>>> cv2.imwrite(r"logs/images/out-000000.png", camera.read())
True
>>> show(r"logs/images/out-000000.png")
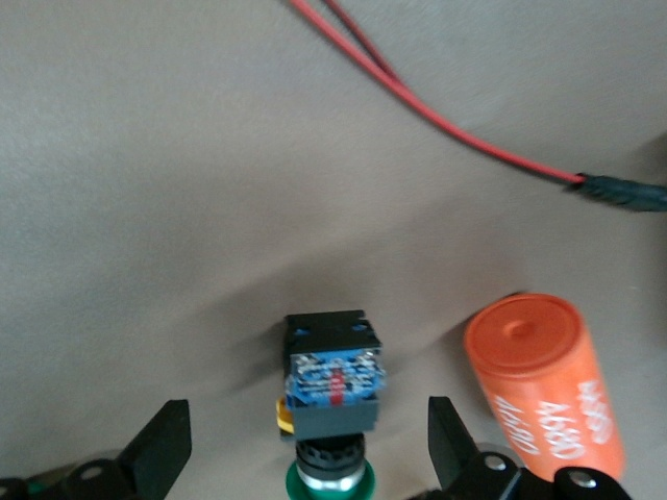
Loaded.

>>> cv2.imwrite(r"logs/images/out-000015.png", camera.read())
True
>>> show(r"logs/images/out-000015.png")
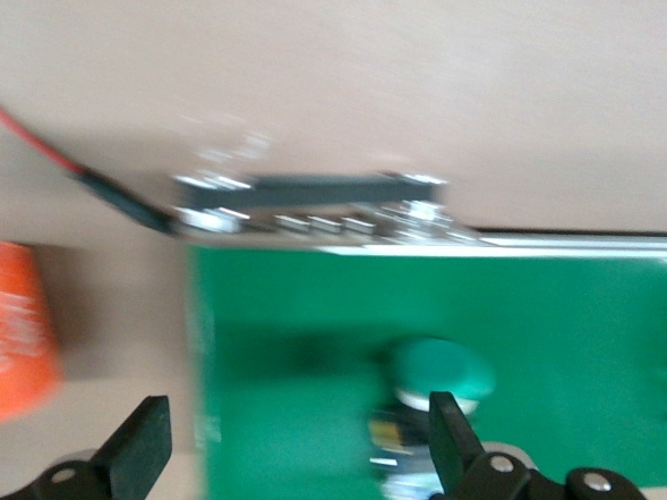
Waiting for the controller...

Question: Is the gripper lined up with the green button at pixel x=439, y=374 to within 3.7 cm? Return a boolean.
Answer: False

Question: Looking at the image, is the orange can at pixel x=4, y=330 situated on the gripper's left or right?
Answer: My answer: left.

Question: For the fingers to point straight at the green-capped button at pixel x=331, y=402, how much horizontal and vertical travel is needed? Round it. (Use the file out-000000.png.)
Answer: Move 1 cm to the right and 1 cm up.

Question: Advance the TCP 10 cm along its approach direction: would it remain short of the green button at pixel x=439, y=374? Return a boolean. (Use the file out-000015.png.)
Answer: False

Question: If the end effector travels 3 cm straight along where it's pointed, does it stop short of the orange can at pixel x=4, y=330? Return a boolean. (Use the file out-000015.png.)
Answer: True

